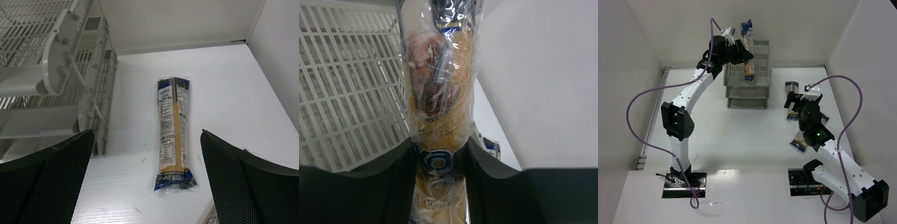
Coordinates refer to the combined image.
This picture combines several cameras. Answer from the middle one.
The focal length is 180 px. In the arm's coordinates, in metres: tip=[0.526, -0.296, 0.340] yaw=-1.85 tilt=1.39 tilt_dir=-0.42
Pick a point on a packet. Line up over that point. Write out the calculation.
Packet: at (439, 88)
Where the gripper would land: (391, 157)
Offset right in the picture ≈ -0.034 m, after correcting for the viewing angle (in raw pixels, the point is right of the landing spot)
Offset up in the picture ≈ 0.005 m
Picture right, in the arm's axes = (cos(yaw), sin(yaw)) = (cos(-1.85), sin(-1.85)) = (-0.276, -0.961)
Picture up, in the arm's axes = (-sin(yaw), cos(yaw)) = (0.961, -0.276)
Move = offset right × picture right + offset up × picture up = -0.034 × (-0.276, -0.961) + 0.005 × (0.961, -0.276) = (0.014, 0.031) m
New position = tip + move = (0.526, -0.296) + (0.014, 0.031) = (0.540, -0.265) m
Length of the move = √(0.014² + 0.031²) = 0.034 m
Lined up already (within 0.02 m)? 0.034 ≥ 0.02, so no
